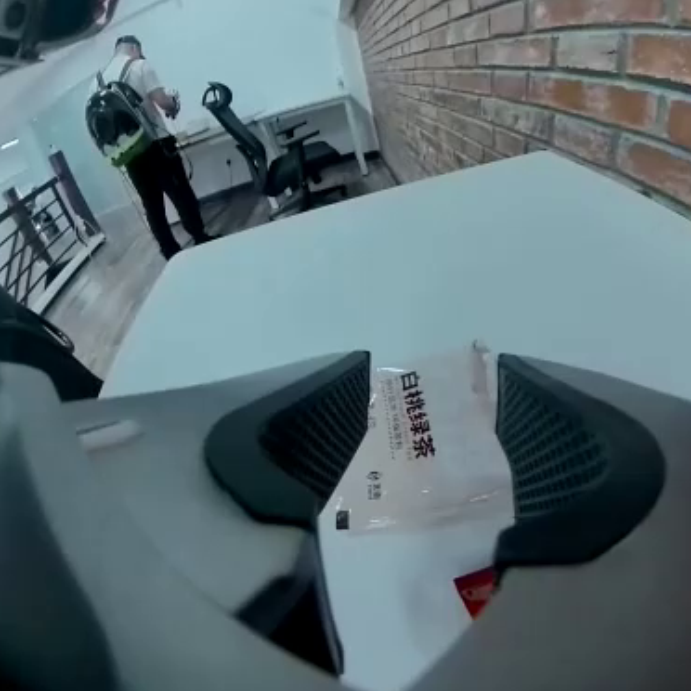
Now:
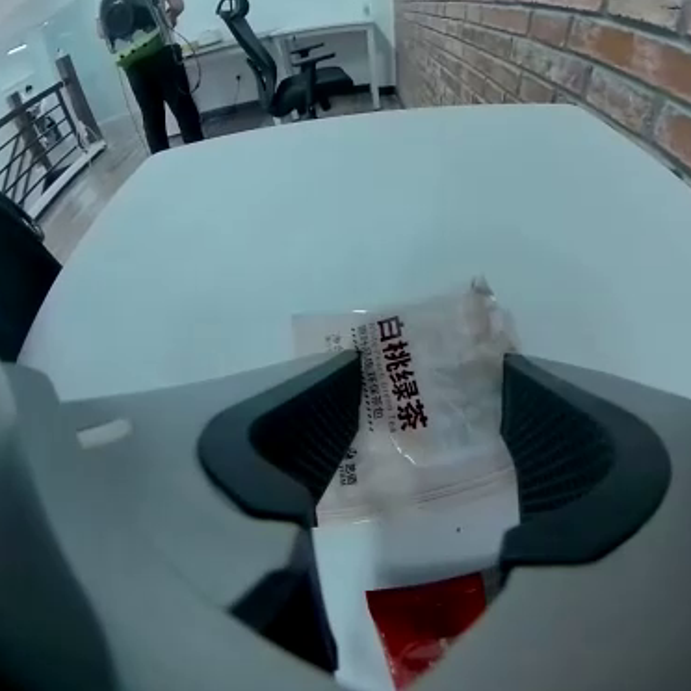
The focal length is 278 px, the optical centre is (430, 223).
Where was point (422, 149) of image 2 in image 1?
[422, 222]
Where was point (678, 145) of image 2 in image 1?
[640, 169]
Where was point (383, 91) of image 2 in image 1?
[368, 157]
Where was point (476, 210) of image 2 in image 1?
[477, 269]
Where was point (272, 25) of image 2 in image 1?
[255, 109]
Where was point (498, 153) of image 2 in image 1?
[487, 213]
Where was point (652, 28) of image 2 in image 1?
[597, 73]
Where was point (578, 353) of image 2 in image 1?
[579, 367]
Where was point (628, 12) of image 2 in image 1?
[574, 62]
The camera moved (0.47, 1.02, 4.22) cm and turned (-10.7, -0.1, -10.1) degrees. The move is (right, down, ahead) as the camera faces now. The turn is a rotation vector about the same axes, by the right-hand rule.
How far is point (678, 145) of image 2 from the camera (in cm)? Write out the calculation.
In image 1: (640, 169)
Lens distortion: too large to triangulate
Estimated depth ≈ 22.7 cm
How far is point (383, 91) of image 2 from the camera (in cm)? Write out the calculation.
In image 1: (368, 157)
Lens distortion: too large to triangulate
Estimated depth ≈ 261.6 cm
